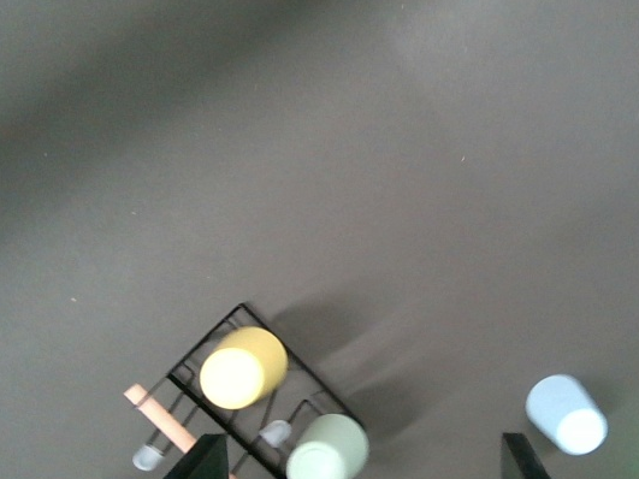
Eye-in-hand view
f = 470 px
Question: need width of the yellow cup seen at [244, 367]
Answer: Somewhere near 0.065 meters.

